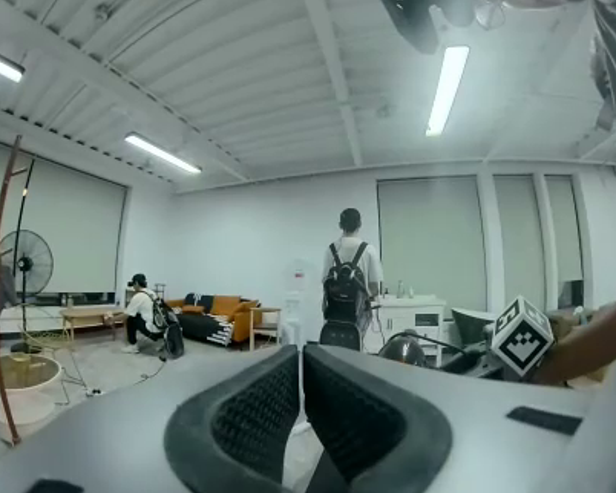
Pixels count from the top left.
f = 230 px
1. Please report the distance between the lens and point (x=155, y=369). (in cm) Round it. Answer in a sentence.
From where the picture was taken, point (x=155, y=369) is about 214 cm away.
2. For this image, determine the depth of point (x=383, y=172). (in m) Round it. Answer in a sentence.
Measured from the camera, point (x=383, y=172) is 3.38 m away.
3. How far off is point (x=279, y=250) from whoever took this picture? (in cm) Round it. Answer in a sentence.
From the lens, point (x=279, y=250) is about 367 cm away.
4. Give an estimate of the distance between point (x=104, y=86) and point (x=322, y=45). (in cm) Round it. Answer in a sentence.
The estimated distance from point (x=322, y=45) to point (x=104, y=86) is 195 cm.
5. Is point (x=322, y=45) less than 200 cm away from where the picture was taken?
Yes
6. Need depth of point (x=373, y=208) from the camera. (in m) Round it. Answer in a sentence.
Relative to the camera, point (x=373, y=208) sits at a depth of 3.36 m.
